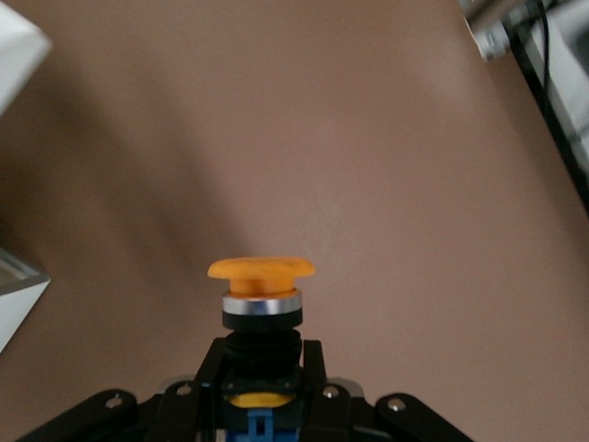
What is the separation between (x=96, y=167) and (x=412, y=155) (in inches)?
14.18

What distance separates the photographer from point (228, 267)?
0.430ft

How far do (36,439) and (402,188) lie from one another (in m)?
0.410

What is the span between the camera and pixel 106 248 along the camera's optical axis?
425 mm

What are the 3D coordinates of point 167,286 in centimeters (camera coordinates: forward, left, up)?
(43.0, 14.4, -7.4)

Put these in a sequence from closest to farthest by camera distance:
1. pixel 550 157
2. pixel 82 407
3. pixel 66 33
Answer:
pixel 82 407, pixel 66 33, pixel 550 157

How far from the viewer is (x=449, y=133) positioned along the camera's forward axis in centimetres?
44.9

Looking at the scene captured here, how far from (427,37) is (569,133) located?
7.89 inches

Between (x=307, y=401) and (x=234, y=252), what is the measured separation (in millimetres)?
323

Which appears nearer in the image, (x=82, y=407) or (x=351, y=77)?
(x=82, y=407)

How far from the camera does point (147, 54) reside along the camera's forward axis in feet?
1.393

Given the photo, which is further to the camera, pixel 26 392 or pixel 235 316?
pixel 26 392

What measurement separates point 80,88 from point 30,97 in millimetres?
55

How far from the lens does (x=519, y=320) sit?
0.459m

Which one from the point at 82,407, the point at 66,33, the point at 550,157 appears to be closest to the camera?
the point at 82,407

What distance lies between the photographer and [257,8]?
432mm

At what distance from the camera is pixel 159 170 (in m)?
0.428

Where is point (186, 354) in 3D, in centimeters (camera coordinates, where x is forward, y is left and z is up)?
(43.3, 12.3, -15.3)

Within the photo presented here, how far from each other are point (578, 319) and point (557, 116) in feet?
0.811

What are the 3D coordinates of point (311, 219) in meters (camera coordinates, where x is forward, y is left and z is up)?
(0.440, -0.019, 0.002)

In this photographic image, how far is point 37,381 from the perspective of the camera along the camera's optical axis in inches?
16.63

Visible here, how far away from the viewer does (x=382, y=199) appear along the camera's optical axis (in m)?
0.445
